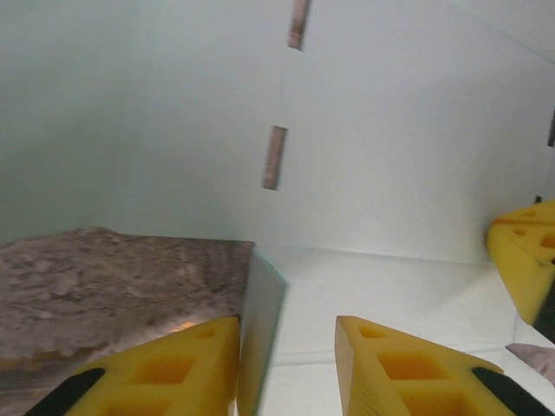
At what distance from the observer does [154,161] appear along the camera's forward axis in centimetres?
9.6

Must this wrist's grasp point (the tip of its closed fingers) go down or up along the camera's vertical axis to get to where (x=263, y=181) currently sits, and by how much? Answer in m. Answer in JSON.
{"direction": "up", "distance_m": 0.044}

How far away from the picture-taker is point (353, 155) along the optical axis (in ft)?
0.404

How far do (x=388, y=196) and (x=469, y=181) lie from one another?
0.151 ft

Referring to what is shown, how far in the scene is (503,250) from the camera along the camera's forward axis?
0.467 ft

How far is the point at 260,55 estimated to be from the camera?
105 millimetres

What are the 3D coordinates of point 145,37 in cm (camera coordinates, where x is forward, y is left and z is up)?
(9.1, 3.7, 4.6)

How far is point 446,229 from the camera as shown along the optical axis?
148 millimetres

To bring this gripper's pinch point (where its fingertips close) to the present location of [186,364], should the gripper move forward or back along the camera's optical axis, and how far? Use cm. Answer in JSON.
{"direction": "back", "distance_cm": 2.2}

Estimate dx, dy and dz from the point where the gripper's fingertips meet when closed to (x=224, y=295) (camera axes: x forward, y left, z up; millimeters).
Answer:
(17, 20, 7)

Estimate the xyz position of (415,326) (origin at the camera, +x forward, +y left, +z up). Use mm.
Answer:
(148, -59, -51)

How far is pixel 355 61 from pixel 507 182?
0.332ft

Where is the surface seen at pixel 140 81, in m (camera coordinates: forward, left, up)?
(0.092, 0.038, 0.034)

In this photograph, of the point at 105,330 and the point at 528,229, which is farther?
the point at 528,229

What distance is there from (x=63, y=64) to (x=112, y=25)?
0.052 feet

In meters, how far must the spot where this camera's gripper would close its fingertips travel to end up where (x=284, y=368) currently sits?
0.038

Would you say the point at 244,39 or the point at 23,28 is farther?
the point at 244,39

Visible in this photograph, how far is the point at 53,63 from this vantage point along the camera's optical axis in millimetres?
83

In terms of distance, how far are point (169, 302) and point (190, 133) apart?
2.02 inches

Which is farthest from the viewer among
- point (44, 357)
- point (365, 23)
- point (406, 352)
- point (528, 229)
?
point (528, 229)

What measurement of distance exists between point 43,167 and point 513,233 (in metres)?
0.168

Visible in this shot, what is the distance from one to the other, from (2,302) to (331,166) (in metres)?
0.102

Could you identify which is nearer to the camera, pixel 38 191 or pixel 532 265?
pixel 38 191

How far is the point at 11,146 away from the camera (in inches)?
3.23

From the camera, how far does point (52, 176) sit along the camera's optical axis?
86 millimetres

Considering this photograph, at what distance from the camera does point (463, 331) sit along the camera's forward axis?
6.37 inches

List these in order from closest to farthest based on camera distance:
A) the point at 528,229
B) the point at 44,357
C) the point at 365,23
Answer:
the point at 44,357 < the point at 365,23 < the point at 528,229
